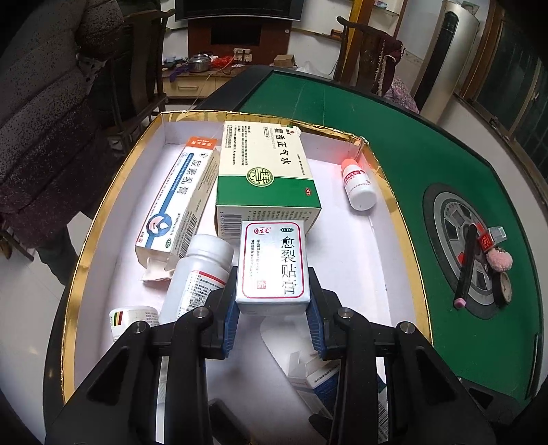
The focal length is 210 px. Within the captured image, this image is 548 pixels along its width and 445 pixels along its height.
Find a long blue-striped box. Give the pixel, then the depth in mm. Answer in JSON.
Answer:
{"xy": [182, 195], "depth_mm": 152}

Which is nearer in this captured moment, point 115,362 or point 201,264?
point 115,362

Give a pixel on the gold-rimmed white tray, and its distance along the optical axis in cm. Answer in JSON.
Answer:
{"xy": [103, 212], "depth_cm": 11.6}

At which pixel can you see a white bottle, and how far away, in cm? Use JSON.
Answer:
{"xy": [199, 277], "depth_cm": 10.5}

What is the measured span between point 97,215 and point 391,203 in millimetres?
237

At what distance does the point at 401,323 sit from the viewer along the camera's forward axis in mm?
68

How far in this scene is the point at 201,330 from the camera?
71 millimetres

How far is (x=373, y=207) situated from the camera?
0.634 ft

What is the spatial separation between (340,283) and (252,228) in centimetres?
9.0

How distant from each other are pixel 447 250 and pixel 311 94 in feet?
1.219

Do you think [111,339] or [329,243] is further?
[329,243]

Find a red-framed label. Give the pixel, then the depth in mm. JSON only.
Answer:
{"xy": [272, 265], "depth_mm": 99}

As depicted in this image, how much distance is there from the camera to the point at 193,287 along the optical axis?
0.336 feet

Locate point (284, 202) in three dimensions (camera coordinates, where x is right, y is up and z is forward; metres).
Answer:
(0.008, 0.014, 0.135)

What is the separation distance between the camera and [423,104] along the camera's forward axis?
1263 mm

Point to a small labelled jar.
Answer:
(132, 320)

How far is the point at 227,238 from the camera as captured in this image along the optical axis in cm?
15.1

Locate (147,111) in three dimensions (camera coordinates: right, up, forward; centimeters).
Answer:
(-61.7, 55.9, 81.2)

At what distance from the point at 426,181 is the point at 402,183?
6.8 centimetres

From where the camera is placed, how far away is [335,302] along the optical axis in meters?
0.088

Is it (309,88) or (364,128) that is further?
(309,88)

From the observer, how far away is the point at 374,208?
0.192 meters

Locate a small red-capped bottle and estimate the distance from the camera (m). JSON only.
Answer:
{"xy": [358, 183], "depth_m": 0.186}
